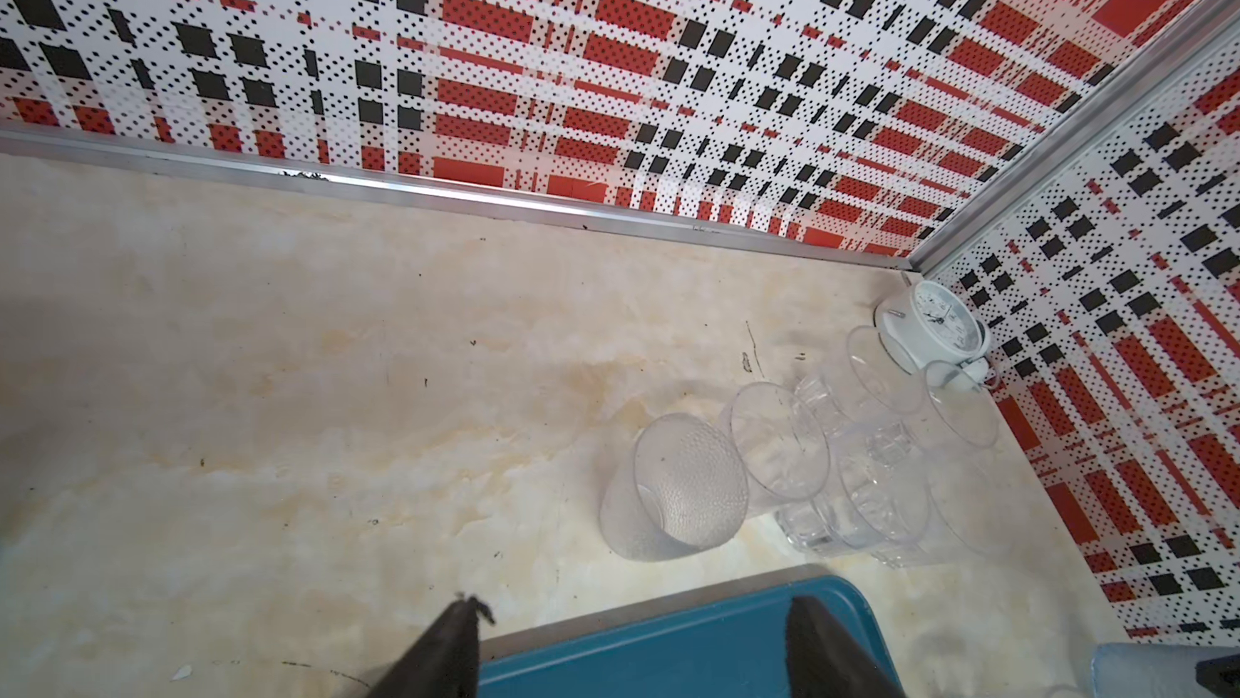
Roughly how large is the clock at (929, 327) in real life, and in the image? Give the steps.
True size ≈ 14.0 cm
Edge pixels: (874, 319), (991, 336)
Size in the image = √((991 − 874)² + (336 − 319)²) = 118 px
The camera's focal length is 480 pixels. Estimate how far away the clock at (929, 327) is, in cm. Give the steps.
Depth = focal length × true size ÷ size in the image = 480 × 14.0 ÷ 118 = 56.9 cm
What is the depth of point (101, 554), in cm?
24.6
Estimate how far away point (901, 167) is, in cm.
61.2
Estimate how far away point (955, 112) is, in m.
0.56
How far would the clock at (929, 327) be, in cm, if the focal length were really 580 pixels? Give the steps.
Depth = focal length × true size ÷ size in the image = 580 × 14.0 ÷ 118 = 68.8 cm
